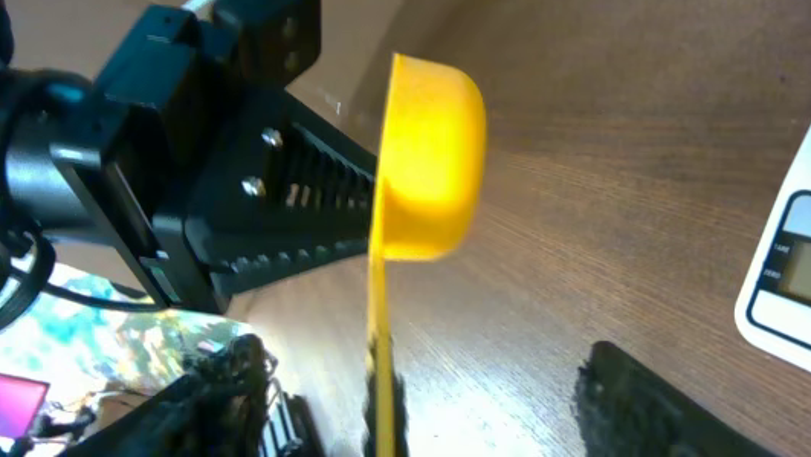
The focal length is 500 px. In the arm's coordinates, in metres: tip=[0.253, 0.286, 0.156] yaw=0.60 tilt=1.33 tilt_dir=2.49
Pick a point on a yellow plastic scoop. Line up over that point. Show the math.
Yellow plastic scoop: pixel (431, 142)
Spot straight below the gripper: below the picture
Gap right in the picture: about 0.002 m
Gap up in the picture: about 0.058 m
Picture right, in the arm's axes = (cos(yaw), sin(yaw)) = (cos(0.60), sin(0.60)) = (0.825, 0.565)
Picture up, in the arm's axes = (-sin(yaw), cos(yaw)) = (-0.565, 0.825)
Move = gap right * picture right + gap up * picture up = 0.002 * (0.825, 0.565) + 0.058 * (-0.565, 0.825) = (-0.031, 0.049) m
New position = tip + move = (0.253, 0.286) + (-0.031, 0.049) = (0.222, 0.335) m
Length of the move = sqrt((-0.031)^2 + 0.049^2) = 0.058 m
Lined up already (within 0.02 m)? 0.058 >= 0.02, so no
